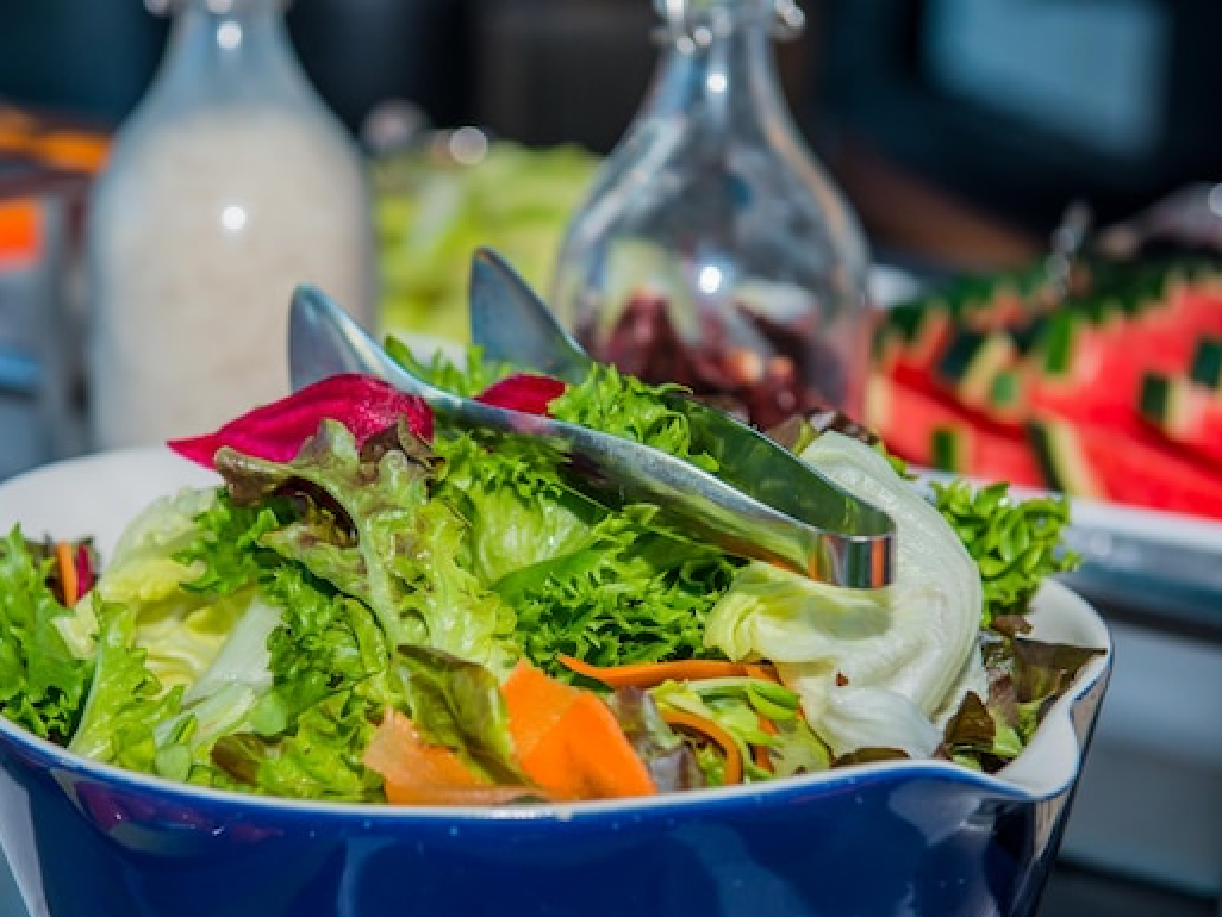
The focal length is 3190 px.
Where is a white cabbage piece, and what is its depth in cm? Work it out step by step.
Location: (873, 627)
Opposite edges: (853, 439), (875, 746)
Span in the image = sqrt((875 - 853)^2 + (746 - 439)^2) = 308 px
Real span ≈ 7.2 cm
Depth = focal length * real span / span in the image = 3190 * 7.2 / 308 = 74.6 cm
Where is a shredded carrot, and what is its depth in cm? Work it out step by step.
Location: (663, 672)
Opposite edges: (563, 665), (772, 670)
Span in the image = sqrt((772 - 563)^2 + (670 - 665)^2) = 209 px
Real span ≈ 4.9 cm
Depth = focal length * real span / span in the image = 3190 * 4.9 / 209 = 74.8 cm
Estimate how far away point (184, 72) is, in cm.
115.7
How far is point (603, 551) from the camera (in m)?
0.74
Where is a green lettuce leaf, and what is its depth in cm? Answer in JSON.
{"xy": [15, 639], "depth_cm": 76.6}
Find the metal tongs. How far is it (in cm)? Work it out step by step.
Location: (641, 475)
Opposite edges: (289, 327), (889, 556)
Span in the image = sqrt((889 - 289)^2 + (556 - 327)^2) = 642 px
Real span ≈ 14.5 cm
Depth = focal length * real span / span in the image = 3190 * 14.5 / 642 = 72.0 cm
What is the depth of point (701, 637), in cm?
75.7
